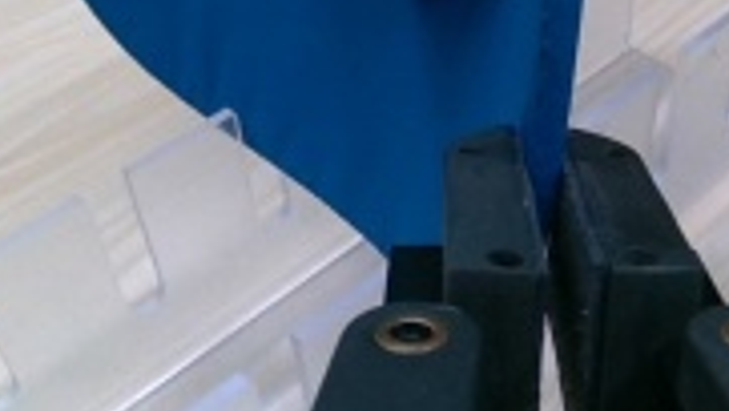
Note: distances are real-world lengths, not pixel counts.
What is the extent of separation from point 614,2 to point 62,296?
0.20 meters

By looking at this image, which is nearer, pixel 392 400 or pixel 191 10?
pixel 392 400

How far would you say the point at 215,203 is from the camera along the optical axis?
8.85 inches

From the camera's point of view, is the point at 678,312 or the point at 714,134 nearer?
the point at 678,312

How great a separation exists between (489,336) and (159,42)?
152 millimetres

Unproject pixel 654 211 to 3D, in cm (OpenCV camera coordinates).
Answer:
(3.1, 0.1, 9.1)

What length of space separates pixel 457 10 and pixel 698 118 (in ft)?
0.35

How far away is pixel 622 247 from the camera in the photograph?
0.08 metres

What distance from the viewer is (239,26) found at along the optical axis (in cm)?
19.6

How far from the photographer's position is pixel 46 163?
1.029ft

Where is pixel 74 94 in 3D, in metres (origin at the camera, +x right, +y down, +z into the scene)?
(-0.105, -0.041, 0.338)

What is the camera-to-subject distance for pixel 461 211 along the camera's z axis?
0.09 m

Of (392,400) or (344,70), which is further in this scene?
(344,70)

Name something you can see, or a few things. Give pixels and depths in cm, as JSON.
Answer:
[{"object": "rack", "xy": [30, 308], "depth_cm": 20.4}]

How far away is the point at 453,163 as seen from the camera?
0.11 meters

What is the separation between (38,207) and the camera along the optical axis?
0.977 feet

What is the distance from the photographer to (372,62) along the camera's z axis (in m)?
0.18

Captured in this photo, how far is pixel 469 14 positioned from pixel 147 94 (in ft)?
0.69
